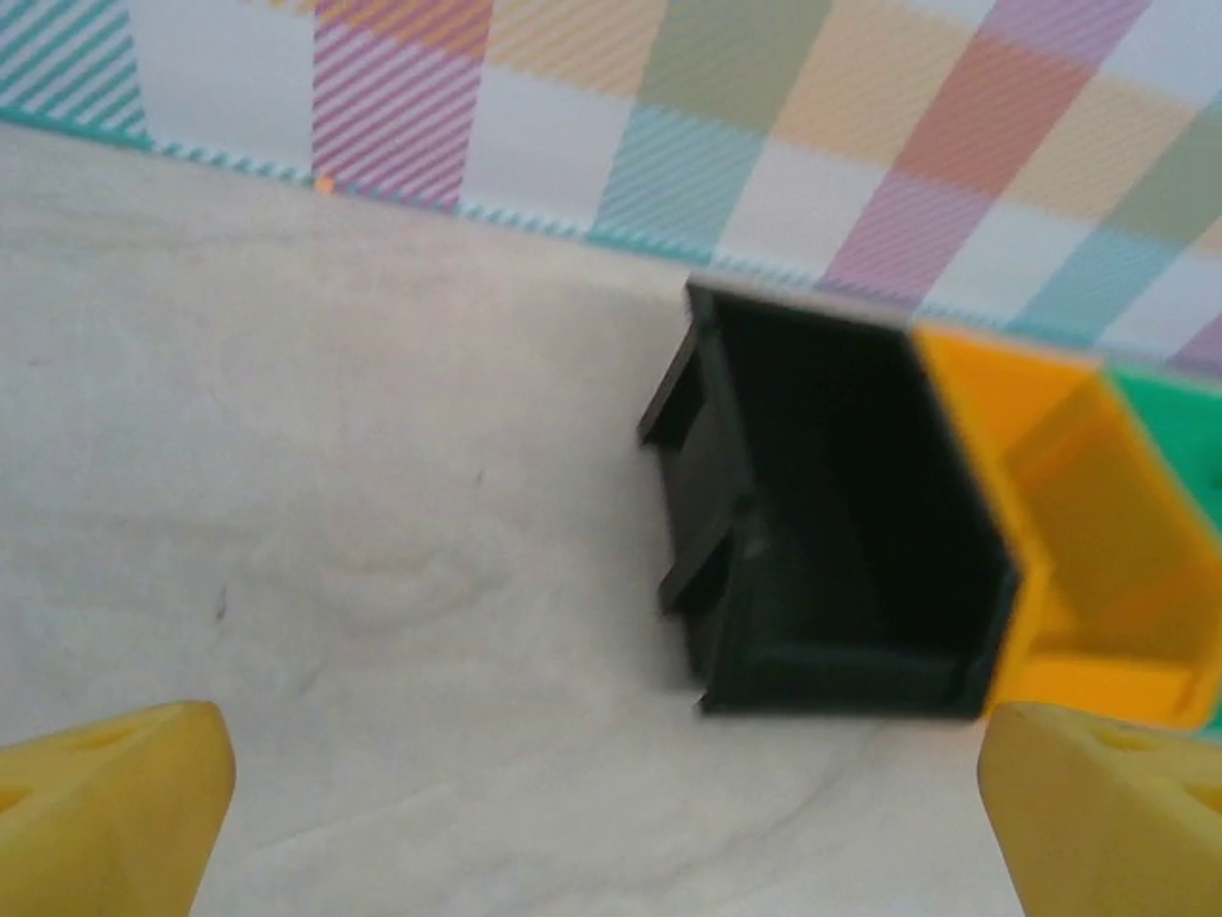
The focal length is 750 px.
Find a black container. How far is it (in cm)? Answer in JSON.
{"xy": [842, 577], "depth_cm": 35.6}
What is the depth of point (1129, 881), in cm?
6.9
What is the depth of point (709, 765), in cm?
28.3
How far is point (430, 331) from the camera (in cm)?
38.0
